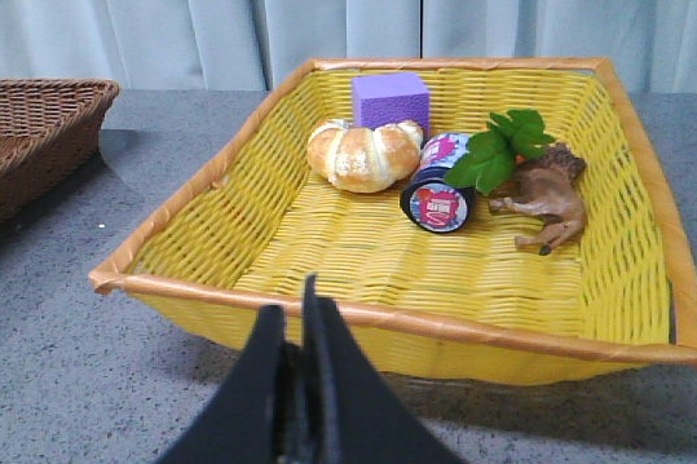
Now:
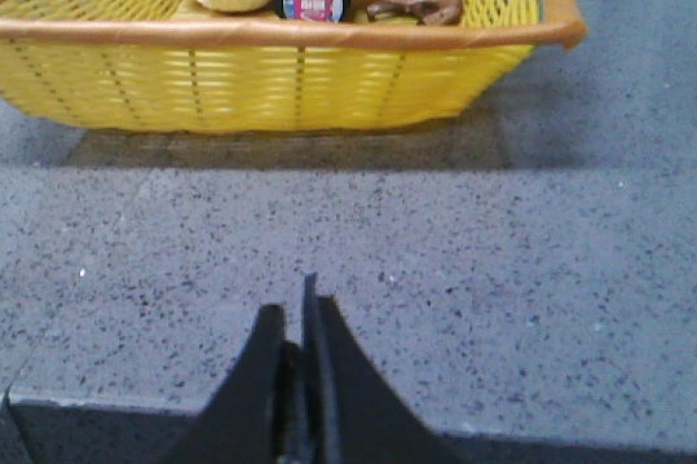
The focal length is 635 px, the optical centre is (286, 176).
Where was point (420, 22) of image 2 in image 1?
[544, 234]
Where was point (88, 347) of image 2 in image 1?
out of view
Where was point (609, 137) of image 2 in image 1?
out of view
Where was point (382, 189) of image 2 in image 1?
[511, 459]
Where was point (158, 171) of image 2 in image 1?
hidden
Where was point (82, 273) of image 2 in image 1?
out of view
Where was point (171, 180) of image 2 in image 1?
hidden
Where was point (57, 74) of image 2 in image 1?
[223, 321]
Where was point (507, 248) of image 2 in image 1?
out of view
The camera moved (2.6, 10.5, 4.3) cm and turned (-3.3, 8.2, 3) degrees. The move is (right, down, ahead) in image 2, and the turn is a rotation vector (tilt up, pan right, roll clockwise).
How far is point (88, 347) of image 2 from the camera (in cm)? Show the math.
In image 1: out of view, so can't triangulate
Estimated depth ≈ 21.2 cm
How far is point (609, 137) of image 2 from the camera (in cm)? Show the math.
In image 1: out of view, so can't triangulate
Estimated depth ≈ 30.8 cm
